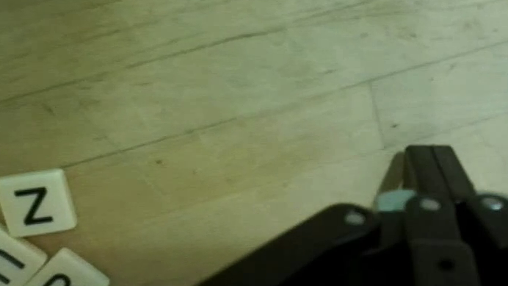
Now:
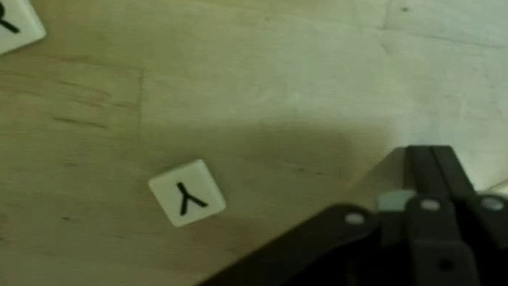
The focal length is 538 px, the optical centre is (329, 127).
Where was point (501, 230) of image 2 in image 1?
on the gripper
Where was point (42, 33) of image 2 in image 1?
[107, 281]
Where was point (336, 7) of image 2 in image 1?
[337, 150]
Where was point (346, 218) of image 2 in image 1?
on the gripper
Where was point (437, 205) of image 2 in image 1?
on the gripper
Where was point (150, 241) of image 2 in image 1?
out of view
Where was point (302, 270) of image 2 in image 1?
on the gripper
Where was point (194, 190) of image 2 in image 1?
out of view
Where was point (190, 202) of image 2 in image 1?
out of view
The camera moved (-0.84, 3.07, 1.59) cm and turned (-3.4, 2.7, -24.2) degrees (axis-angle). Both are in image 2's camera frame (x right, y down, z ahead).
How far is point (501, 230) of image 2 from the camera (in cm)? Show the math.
Match in image 1: it moves with the camera, so can't triangulate
Estimated depth ≈ 11.7 cm
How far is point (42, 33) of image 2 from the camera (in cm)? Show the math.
Match in image 1: (107, 281)
Lens distortion: small
With the camera's turn undone = (107, 281) rotated by (3.4, -2.7, 24.2) degrees = (42, 141)
Disparity in y = 141 - 33 = 108 px
Pixels from centre = 141 - 127 = 14 px
Depth = (focal length × move down - pixels from centre × move ahead) / disparity = (538 × 3.07 - 14 × 1.59) / 108 = (1651.66 - 22.26) / 108 = 1629.4 / 108 = 15.1 cm
